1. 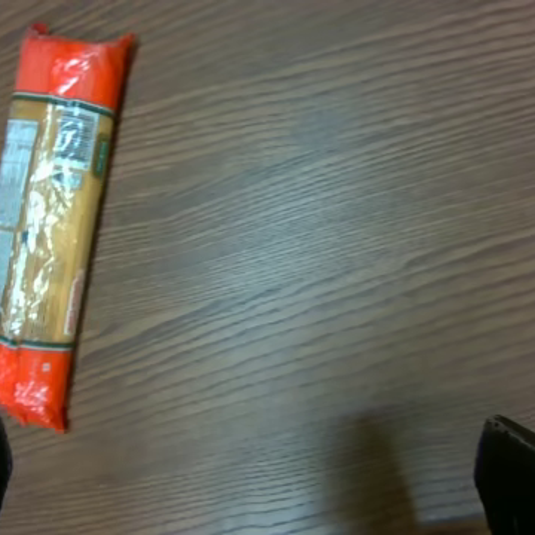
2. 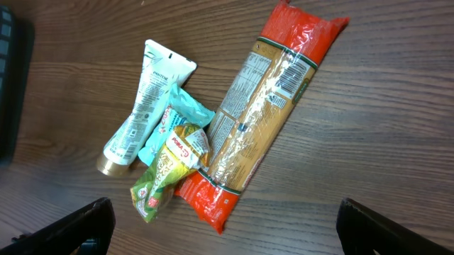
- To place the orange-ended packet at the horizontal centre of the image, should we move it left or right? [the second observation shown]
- left
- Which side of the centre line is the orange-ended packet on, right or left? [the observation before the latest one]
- left
